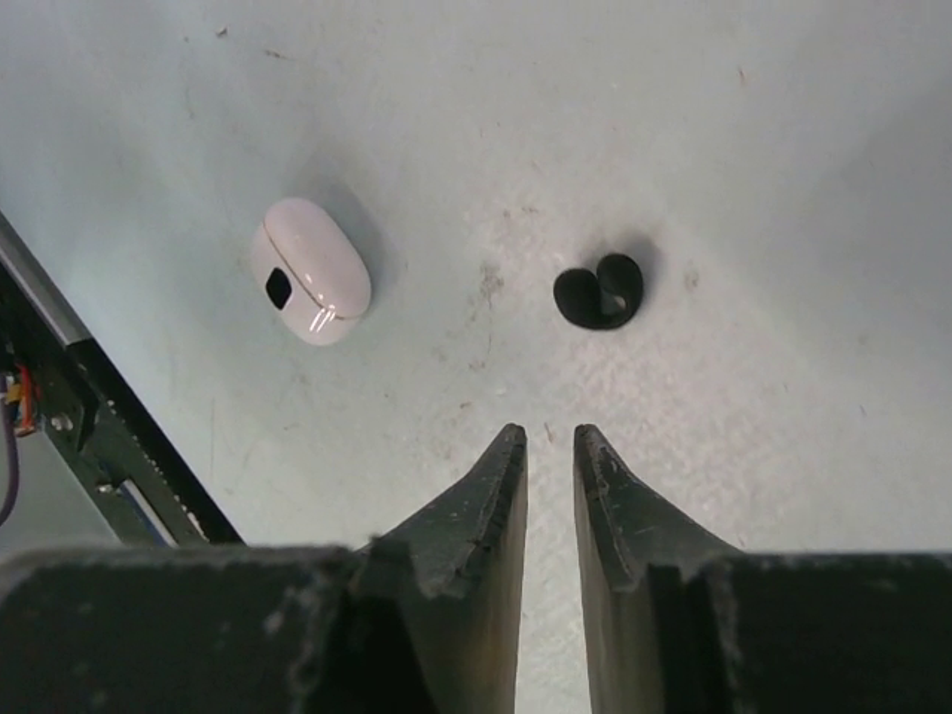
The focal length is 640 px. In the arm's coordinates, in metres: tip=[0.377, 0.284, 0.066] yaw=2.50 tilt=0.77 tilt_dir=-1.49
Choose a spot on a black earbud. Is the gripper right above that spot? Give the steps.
Black earbud: at (595, 296)
Spot straight below the gripper: (650, 363)
Offset right in the picture ≈ -0.014 m
Offset up in the picture ≈ 0.021 m
Picture right, in the arm's axes = (cos(yaw), sin(yaw)) = (cos(2.50), sin(2.50)) = (-0.801, 0.598)
Picture up, in the arm's axes = (-sin(yaw), cos(yaw)) = (-0.598, -0.801)
Move = offset right × picture right + offset up × picture up = -0.014 × (-0.801, 0.598) + 0.021 × (-0.598, -0.801) = (-0.001, -0.025) m
Goal = tip + move = (0.377, 0.284) + (-0.001, -0.025) = (0.376, 0.259) m
Length of the move = √((-0.001)² + (-0.025)²) = 0.025 m
Lined up (within 0.02 m)? 0.025 ≥ 0.02, so no
